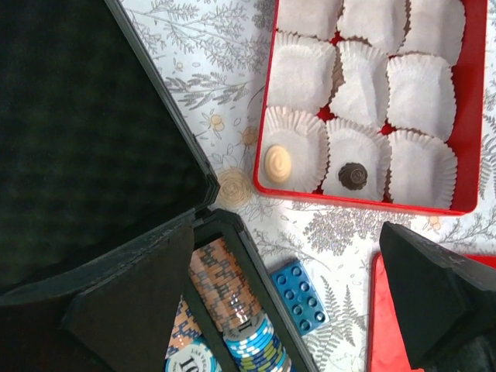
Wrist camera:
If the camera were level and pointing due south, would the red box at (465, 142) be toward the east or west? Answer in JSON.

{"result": "west"}

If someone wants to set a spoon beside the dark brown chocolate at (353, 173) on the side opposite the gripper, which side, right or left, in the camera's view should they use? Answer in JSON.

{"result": "right"}

